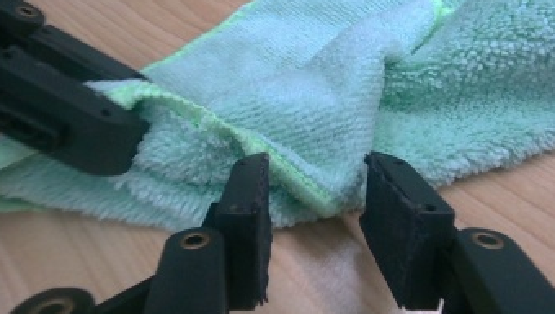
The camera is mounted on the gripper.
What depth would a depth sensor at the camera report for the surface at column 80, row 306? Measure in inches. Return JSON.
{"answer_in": 2.2}

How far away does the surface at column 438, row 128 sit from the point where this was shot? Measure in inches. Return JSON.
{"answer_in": 4.6}

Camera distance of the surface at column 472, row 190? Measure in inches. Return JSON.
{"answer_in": 4.5}

